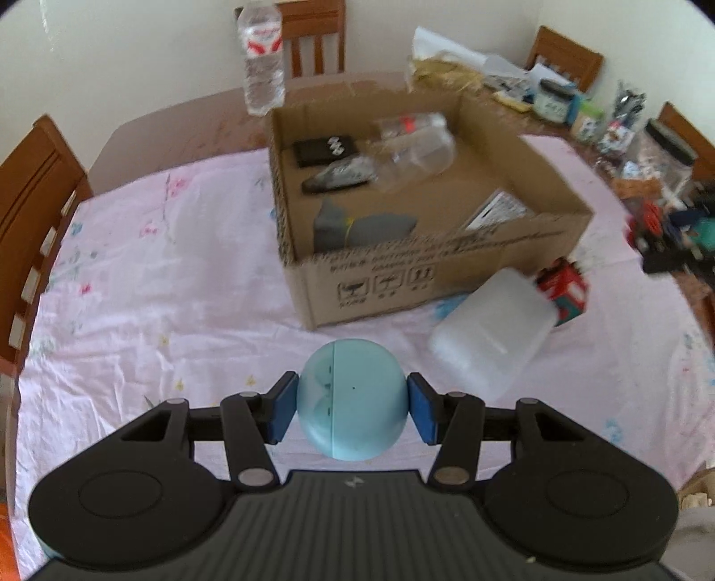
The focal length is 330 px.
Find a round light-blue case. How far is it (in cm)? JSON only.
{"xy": [352, 397], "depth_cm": 13.0}
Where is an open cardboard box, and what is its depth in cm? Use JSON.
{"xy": [447, 264], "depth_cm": 21.6}
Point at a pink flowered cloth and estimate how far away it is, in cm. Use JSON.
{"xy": [156, 313], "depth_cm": 24.3}
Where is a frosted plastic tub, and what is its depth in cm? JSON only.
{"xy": [486, 330], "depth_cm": 20.0}
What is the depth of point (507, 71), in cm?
94.4
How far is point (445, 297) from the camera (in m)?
0.252
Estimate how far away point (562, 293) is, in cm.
20.4
